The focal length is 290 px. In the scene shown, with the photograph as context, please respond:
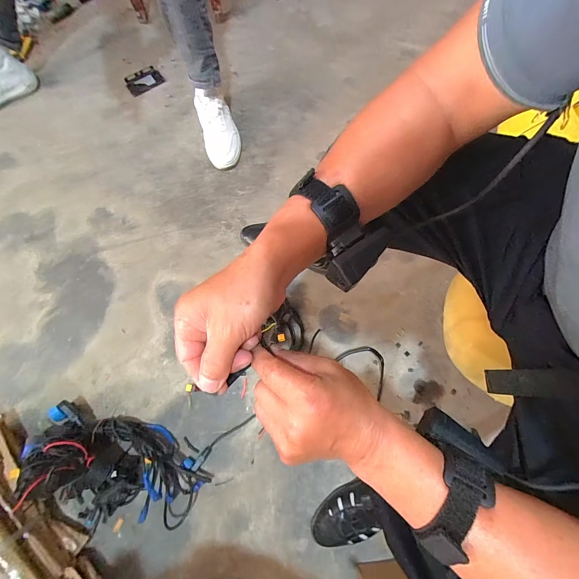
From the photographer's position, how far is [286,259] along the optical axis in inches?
9.89

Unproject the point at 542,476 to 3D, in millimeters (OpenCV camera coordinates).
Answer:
(258, 191, 296)

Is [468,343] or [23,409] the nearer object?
[468,343]

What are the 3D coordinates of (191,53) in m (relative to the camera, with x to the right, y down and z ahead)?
(-0.234, -0.559, 0.691)

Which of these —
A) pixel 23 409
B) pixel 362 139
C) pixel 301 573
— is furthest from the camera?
pixel 23 409

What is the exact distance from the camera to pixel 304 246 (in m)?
0.26

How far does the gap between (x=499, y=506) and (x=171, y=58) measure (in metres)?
1.29

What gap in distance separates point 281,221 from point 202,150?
0.76m

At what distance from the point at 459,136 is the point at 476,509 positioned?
298mm

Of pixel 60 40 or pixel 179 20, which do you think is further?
pixel 60 40

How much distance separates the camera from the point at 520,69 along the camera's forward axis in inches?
7.59

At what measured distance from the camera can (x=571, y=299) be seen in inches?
9.52

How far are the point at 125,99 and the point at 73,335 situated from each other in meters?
0.72

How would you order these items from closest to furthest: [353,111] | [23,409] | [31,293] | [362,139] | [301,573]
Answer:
[362,139] → [301,573] → [23,409] → [31,293] → [353,111]

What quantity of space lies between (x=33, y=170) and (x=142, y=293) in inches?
19.04

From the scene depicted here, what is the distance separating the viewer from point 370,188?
10.13 inches

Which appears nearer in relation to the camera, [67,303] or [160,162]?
[67,303]

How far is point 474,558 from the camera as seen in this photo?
0.20m

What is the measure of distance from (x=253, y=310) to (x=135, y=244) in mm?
693

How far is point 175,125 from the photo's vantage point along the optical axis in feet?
2.89

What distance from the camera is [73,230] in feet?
2.63

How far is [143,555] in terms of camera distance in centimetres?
61.8

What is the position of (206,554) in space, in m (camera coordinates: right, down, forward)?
(-0.178, 0.567, 0.622)
